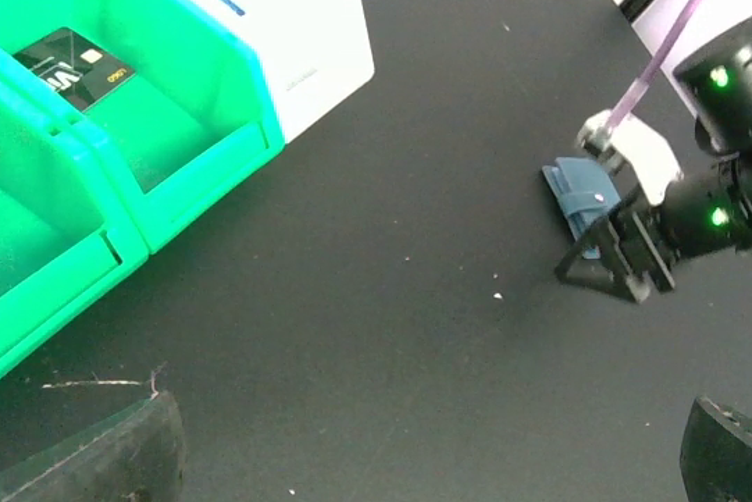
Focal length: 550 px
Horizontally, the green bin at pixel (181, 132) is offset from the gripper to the left.
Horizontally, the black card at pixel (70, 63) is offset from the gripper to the left.
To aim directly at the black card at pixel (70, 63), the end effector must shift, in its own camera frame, up.
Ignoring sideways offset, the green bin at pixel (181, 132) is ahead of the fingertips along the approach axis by 286 millimeters.
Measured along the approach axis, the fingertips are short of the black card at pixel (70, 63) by 289 millimeters.
